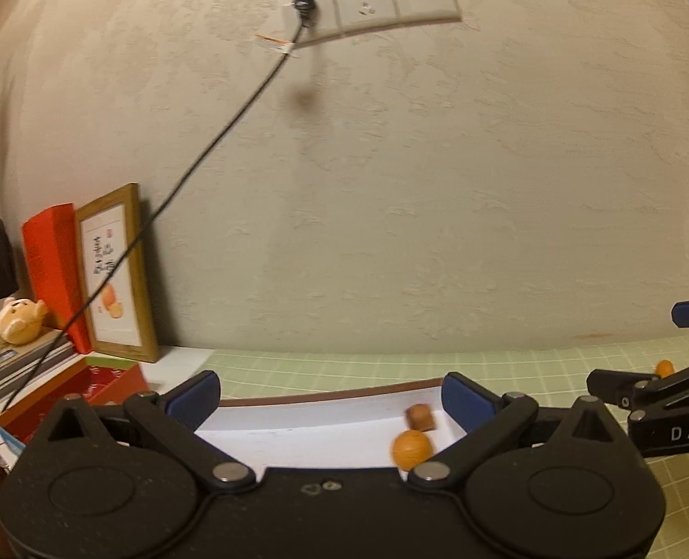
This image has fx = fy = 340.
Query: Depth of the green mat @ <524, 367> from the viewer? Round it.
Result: 41cm
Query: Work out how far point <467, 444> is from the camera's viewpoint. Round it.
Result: 7cm
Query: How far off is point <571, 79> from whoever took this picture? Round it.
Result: 35cm
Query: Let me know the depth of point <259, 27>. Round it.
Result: 44cm
